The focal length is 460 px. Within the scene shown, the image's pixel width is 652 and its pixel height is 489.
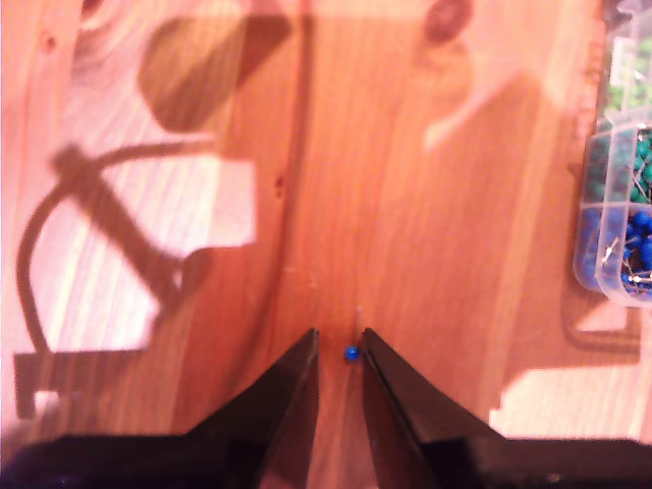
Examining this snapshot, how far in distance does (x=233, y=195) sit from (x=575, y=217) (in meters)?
0.10

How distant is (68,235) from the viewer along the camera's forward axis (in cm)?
12.7

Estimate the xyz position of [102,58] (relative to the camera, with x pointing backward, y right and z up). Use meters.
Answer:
(-0.125, -0.062, 0.051)

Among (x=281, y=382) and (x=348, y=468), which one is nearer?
(x=281, y=382)

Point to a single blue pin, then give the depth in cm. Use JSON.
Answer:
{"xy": [351, 352], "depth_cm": 13.3}

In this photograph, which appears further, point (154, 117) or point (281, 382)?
point (154, 117)

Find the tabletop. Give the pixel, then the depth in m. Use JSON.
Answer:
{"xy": [428, 256], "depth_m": 0.134}

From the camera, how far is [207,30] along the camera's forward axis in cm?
12.6

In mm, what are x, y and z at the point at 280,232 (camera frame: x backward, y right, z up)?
(-131, -15, 4)

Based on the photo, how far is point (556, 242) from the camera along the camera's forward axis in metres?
0.14

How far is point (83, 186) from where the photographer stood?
12.6cm

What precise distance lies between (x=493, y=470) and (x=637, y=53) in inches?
4.61

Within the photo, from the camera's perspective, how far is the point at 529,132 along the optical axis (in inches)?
5.28

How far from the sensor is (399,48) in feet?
0.43

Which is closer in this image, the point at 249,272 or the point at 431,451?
the point at 431,451

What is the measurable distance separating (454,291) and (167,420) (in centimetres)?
9.0

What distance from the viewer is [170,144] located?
0.13 meters

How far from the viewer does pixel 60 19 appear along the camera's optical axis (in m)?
0.12

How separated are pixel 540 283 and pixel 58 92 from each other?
0.14 meters
